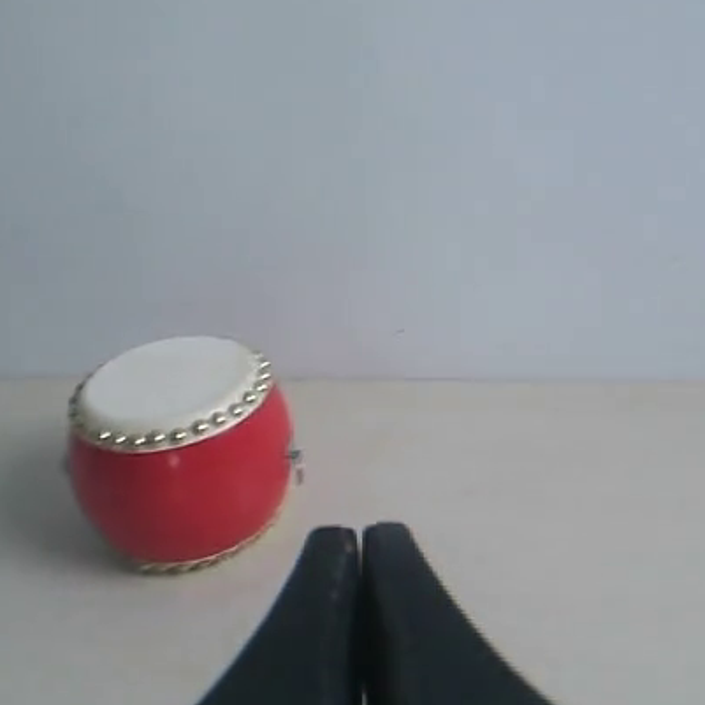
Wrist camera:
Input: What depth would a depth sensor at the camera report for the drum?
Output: Approximately 480 mm.
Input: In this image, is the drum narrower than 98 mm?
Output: no
